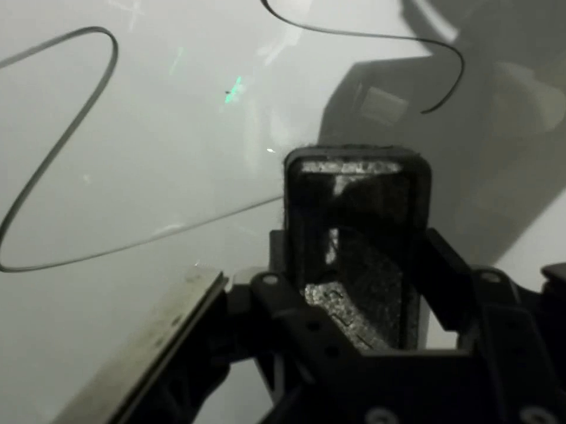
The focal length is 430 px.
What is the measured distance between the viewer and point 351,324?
0.165 meters

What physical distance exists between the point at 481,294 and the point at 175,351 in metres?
0.080

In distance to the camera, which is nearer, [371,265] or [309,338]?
[309,338]

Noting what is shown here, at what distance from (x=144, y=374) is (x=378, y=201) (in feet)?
0.351

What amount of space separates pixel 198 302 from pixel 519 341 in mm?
74

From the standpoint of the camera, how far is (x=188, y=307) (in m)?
0.108

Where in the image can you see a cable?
(115,52)

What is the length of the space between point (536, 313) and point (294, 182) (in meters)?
0.088

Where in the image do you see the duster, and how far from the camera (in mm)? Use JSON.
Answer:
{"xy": [361, 232], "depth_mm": 164}

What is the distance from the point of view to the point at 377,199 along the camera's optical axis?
0.164 meters

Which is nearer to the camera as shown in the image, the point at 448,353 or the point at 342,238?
the point at 448,353

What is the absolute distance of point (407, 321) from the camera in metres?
0.163

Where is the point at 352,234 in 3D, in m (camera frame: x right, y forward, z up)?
(0.026, 0.164, -0.009)

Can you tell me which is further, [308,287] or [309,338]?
[308,287]

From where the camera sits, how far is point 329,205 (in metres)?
0.164

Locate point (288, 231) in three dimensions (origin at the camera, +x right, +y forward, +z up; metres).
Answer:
(0.002, 0.156, -0.007)

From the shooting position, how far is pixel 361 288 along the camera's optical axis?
0.537 feet

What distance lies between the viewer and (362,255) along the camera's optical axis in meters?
0.163

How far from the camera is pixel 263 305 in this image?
0.111 metres

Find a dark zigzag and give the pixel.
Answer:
(45, 164)
